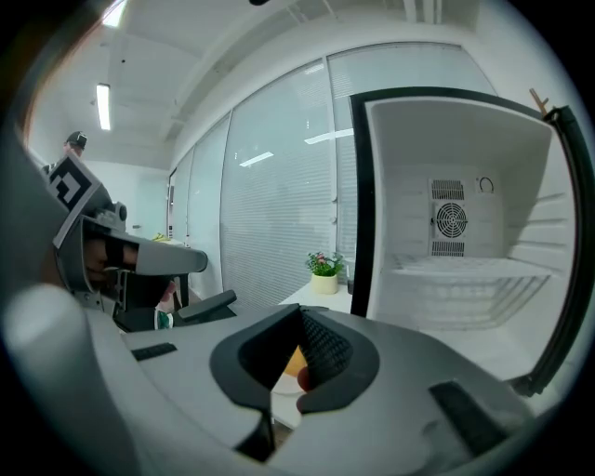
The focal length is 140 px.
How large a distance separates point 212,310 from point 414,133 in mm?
737

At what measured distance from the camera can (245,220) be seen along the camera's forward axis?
1.039m

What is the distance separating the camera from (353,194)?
2.064 feet

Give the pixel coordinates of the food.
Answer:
(296,360)

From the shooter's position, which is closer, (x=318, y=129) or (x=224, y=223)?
(x=318, y=129)

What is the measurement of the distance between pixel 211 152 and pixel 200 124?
103.6 centimetres

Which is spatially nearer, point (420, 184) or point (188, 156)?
point (420, 184)

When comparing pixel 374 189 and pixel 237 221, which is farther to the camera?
pixel 237 221

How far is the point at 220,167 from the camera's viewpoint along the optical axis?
4.083ft

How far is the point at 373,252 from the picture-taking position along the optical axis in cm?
15.3

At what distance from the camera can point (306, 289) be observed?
0.614 m

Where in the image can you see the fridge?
[465, 271]

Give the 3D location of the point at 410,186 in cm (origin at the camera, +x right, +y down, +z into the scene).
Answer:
(27.0, -11.7, 27.7)

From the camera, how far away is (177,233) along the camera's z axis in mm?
2218

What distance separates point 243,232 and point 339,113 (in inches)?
40.81

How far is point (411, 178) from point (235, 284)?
4.442ft

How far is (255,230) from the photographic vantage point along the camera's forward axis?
0.988 m

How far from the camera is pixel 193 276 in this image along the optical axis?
5.899 feet

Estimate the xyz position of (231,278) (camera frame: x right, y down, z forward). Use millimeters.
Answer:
(-629, 407, 1199)
